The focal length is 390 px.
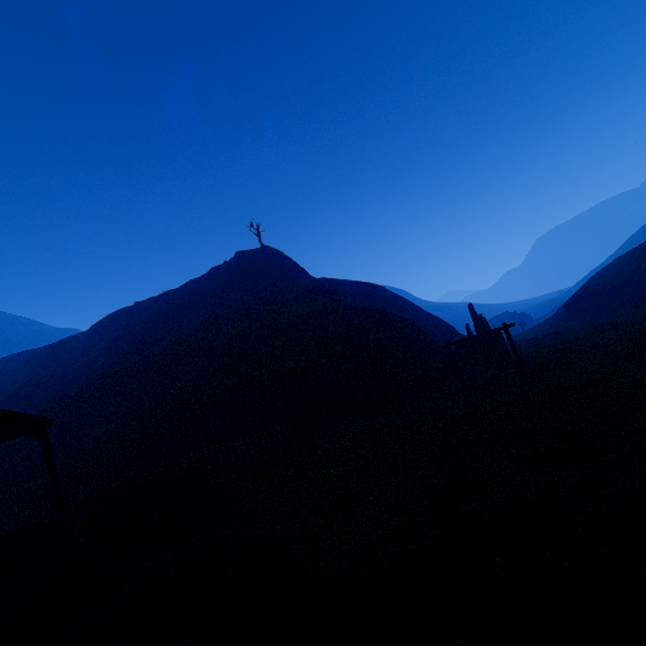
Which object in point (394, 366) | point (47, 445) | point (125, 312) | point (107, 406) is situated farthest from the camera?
point (125, 312)

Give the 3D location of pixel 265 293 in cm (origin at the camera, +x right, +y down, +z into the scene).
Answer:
(-610, -312, 4058)

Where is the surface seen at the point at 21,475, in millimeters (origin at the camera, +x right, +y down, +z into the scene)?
(-17193, 8663, 20949)

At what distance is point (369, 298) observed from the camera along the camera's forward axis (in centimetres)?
4343

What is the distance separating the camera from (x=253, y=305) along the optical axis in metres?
34.3

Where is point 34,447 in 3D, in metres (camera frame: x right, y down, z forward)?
(-18.49, 7.96, 23.67)

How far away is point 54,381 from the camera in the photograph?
142 ft

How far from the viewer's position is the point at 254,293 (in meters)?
41.3

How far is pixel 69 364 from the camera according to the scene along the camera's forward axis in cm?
4724

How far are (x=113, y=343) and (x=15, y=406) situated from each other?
12.3m

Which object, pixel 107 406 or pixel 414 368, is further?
pixel 107 406

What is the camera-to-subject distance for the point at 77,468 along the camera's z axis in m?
18.9

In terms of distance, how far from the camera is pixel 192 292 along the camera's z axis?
4645cm

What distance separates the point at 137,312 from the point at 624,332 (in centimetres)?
5051

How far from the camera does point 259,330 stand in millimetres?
25429

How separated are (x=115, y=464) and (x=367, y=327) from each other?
1577 centimetres

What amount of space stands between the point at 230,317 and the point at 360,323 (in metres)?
13.8

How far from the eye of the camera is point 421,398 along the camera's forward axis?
18291 mm

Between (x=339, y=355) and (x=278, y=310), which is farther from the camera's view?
(x=278, y=310)

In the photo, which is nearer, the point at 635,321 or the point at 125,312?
the point at 635,321

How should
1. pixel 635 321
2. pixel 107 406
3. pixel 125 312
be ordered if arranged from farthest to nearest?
pixel 125 312
pixel 107 406
pixel 635 321

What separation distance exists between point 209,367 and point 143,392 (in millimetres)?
6288

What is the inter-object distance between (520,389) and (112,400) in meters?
26.3
